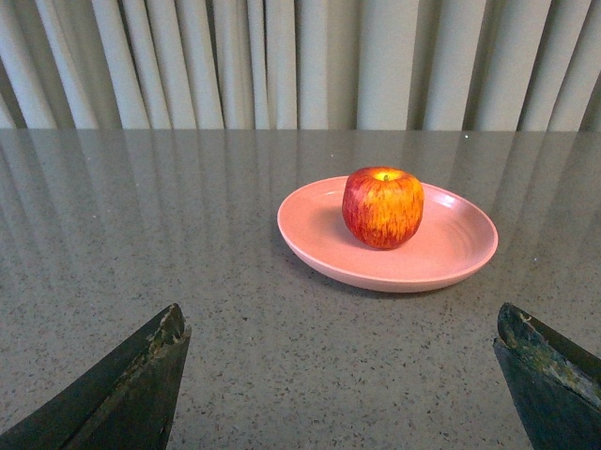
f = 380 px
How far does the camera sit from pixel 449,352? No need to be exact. 239 millimeters
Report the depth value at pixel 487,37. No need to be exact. 645 millimeters
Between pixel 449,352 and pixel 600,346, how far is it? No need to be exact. 104 millimeters
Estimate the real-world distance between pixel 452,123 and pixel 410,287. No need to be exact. 547 millimeters
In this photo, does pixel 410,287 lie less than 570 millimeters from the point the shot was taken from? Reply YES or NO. YES
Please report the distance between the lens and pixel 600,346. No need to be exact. 246 millimeters
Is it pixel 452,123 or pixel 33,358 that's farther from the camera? pixel 452,123
